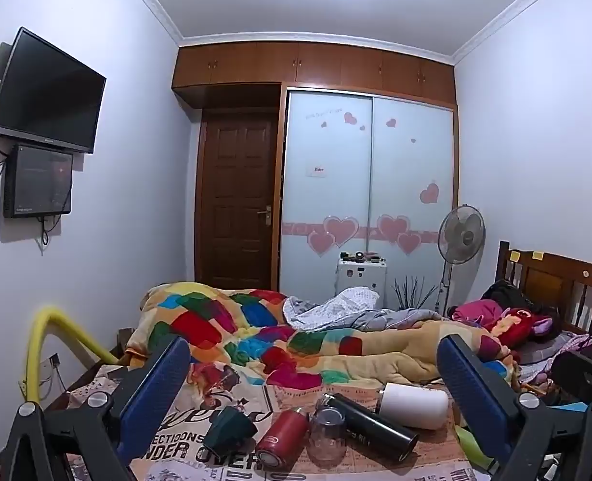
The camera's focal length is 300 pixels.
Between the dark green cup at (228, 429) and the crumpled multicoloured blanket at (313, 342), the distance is 24 in.
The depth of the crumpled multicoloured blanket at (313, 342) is 40 in.
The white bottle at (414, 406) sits 18 in from the camera.
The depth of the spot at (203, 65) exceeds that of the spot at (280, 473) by 73 in.
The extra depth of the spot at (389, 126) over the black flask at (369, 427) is 73 in.
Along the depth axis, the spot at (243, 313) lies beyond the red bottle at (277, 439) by 31 in.
